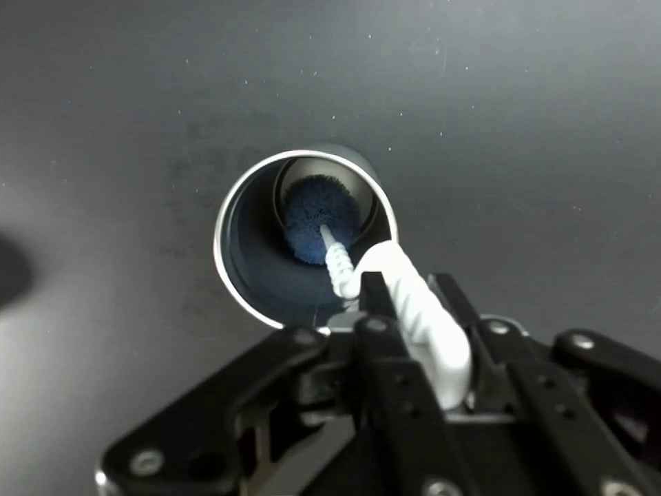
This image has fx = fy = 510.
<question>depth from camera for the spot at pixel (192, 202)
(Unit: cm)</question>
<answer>46.1 cm.</answer>
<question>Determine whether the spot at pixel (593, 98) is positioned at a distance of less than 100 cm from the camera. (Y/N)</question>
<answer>Y.</answer>
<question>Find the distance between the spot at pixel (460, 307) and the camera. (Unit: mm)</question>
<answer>143 mm.</answer>
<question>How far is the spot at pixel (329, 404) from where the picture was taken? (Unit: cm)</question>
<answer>12.2 cm.</answer>
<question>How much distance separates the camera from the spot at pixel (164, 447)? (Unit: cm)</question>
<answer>8.4 cm.</answer>
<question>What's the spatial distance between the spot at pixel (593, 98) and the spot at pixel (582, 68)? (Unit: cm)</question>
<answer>2.6 cm.</answer>
